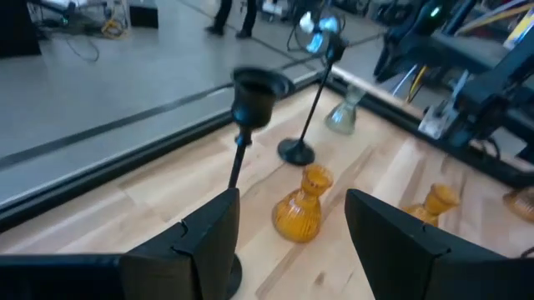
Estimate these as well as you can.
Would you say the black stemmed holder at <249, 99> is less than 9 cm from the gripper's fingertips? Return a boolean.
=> True
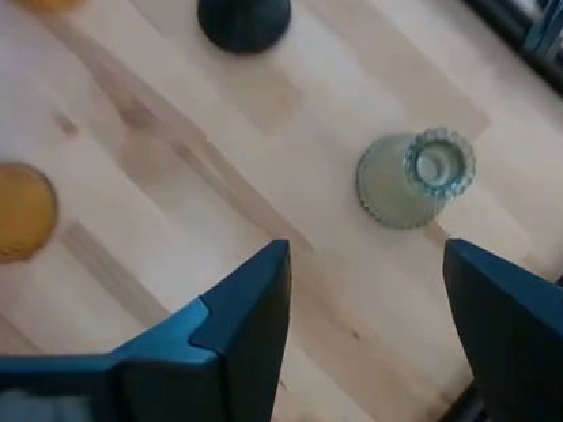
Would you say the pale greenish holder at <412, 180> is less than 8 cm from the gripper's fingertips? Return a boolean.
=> False
